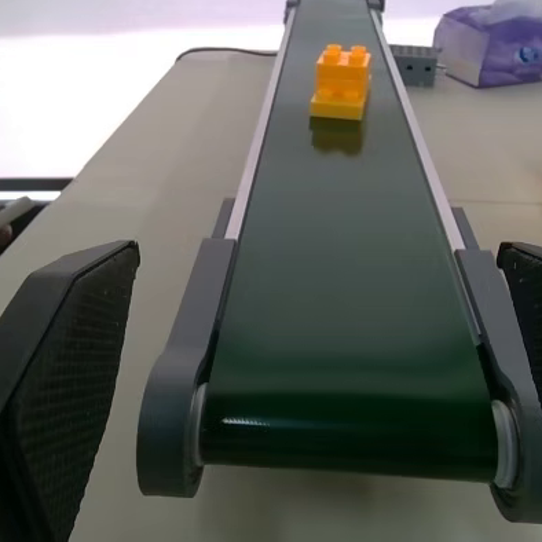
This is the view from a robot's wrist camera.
Tell me the width of the block at column 341, row 70 in the real world. (in m)
0.030
